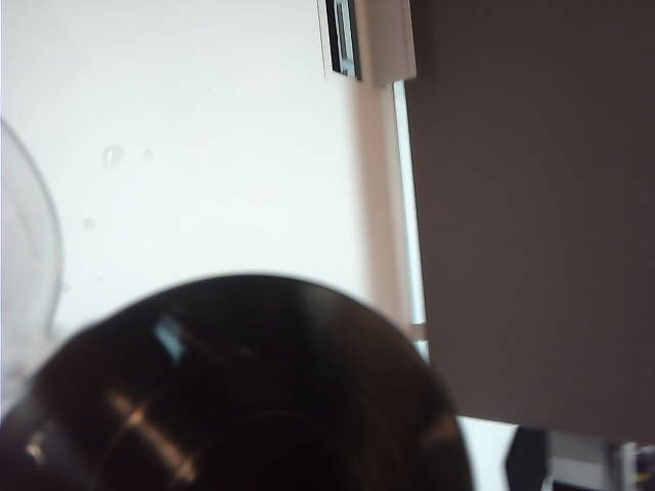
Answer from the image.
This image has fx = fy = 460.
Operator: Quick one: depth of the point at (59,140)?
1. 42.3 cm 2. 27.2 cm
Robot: 2
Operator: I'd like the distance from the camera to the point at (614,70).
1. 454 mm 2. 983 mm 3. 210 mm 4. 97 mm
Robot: 1
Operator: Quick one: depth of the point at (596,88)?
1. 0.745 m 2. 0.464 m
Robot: 2
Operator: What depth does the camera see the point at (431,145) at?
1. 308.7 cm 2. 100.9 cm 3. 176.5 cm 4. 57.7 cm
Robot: 4
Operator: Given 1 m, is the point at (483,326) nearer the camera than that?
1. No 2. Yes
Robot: 2
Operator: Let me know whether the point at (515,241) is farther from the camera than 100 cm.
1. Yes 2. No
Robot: 2
